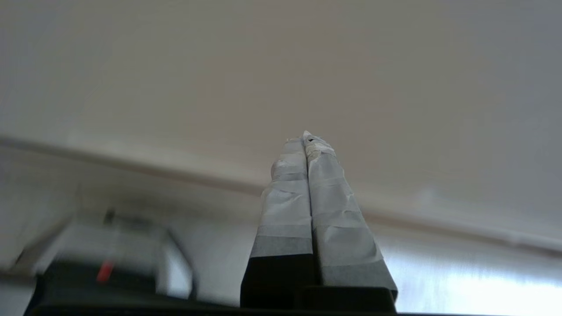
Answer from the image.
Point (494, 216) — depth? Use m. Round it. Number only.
0.22
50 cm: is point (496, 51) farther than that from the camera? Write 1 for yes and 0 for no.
0
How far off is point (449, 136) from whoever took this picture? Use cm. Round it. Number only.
23
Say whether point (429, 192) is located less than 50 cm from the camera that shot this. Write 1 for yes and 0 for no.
1
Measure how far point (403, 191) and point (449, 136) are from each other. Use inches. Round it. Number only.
2
